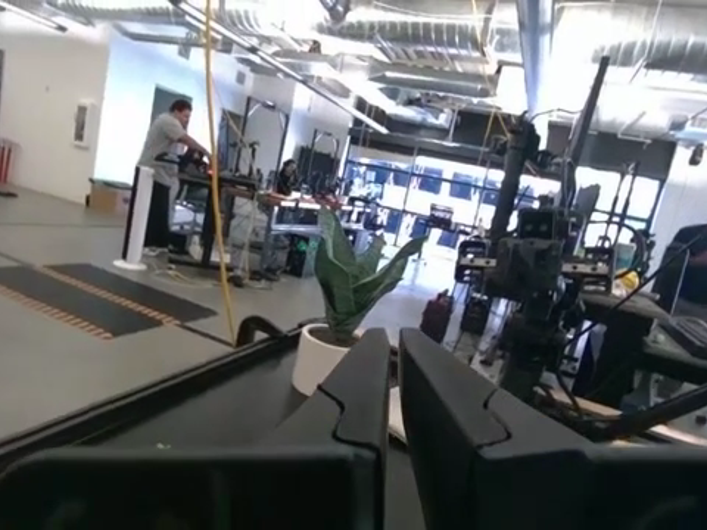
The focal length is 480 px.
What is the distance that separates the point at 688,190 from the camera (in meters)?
4.330

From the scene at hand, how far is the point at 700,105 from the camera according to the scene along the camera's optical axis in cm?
412.3

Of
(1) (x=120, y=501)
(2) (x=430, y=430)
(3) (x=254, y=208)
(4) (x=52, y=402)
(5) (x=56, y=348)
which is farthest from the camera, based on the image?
(3) (x=254, y=208)

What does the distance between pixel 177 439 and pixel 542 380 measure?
0.568m

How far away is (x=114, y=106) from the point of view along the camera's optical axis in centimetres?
566.5

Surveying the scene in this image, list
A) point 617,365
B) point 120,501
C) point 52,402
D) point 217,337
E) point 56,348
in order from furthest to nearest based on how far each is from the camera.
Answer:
1. point 217,337
2. point 56,348
3. point 52,402
4. point 617,365
5. point 120,501

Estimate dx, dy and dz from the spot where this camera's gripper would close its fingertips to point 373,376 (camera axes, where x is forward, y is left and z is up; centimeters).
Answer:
(-3.1, 0.6, 0.2)

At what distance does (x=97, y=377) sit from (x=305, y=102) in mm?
3832

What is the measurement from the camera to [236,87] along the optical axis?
17.222 ft

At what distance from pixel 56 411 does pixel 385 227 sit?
3552 mm

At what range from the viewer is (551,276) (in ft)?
1.813

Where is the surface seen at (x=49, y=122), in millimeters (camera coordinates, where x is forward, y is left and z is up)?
(5721, 3689, 1724)

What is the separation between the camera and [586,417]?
2.321ft

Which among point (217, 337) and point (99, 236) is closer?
point (217, 337)

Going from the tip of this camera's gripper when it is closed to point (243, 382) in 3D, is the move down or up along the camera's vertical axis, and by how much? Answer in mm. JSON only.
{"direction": "down", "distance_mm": 134}

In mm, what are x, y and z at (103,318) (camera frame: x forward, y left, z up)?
(2847, 1505, -324)

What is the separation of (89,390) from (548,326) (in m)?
2.029

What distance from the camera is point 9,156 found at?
19.066 feet

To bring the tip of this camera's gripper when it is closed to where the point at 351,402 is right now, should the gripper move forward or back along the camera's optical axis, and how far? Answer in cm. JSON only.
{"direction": "back", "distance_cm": 4.0}

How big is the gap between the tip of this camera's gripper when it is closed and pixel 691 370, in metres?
1.221

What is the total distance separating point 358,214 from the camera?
498.4 cm

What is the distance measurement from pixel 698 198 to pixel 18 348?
5.267 meters

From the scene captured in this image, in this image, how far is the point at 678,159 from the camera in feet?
14.274

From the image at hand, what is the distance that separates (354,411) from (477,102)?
518.1cm

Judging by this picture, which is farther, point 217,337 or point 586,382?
point 217,337

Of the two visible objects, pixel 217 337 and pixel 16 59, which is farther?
pixel 16 59

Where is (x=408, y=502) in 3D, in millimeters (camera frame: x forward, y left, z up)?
(437, -51, -220)
